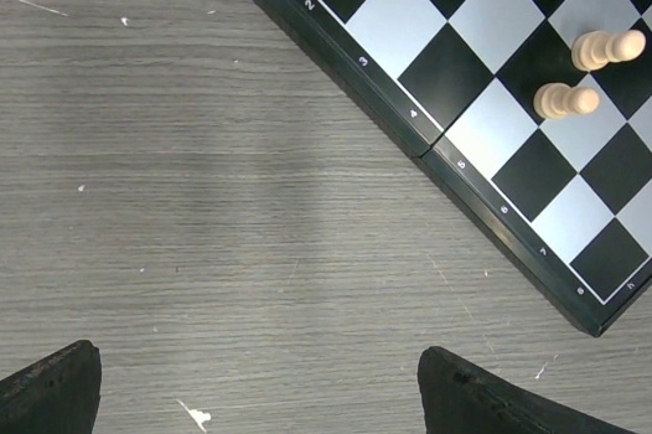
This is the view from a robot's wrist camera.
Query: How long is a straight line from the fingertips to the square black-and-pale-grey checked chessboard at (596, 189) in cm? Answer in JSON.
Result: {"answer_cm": 20.3}
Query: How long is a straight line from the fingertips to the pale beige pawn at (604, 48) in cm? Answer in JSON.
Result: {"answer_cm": 19.7}
